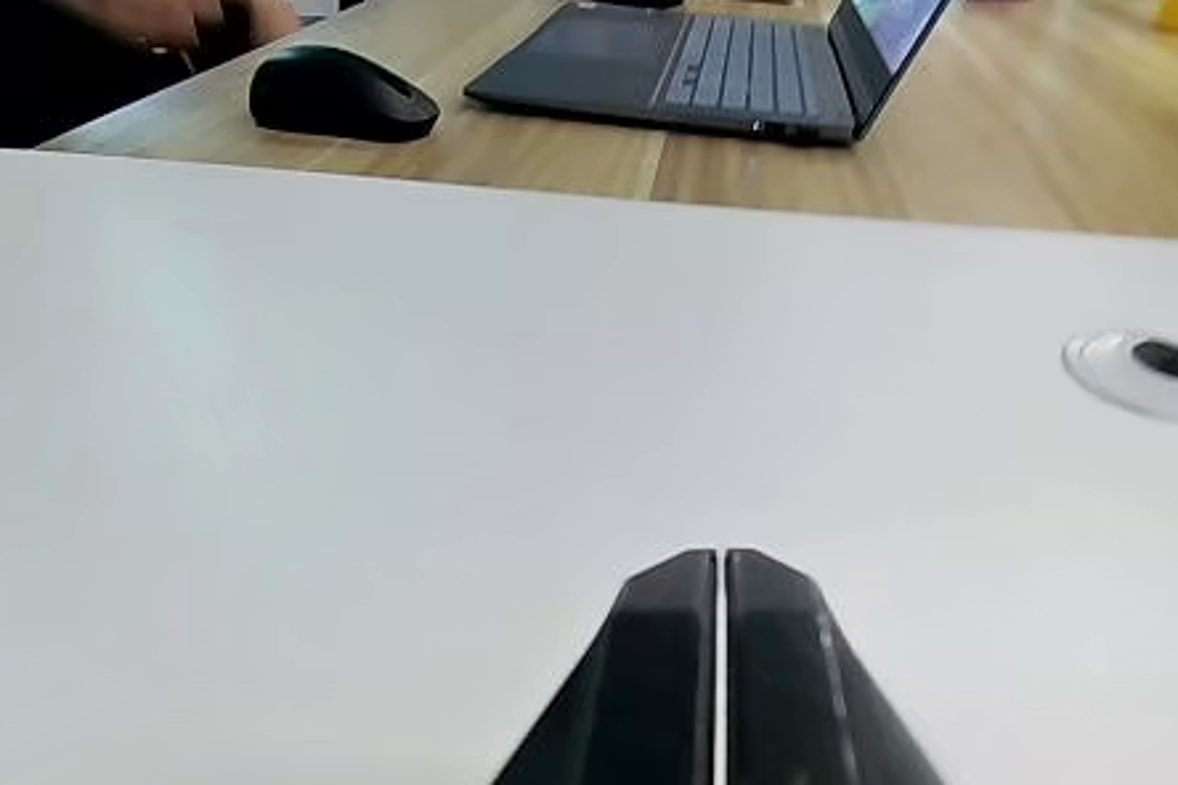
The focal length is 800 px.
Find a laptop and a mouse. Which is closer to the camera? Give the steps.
Laptop: pixel (715, 75), depth ≈ 52.2 cm
Mouse: pixel (332, 91), depth ≈ 40.2 cm
Depths: 40.2 < 52.2
Closer to the camera: mouse
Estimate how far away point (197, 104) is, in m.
0.441
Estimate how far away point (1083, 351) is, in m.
0.279
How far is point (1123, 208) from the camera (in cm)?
41.3
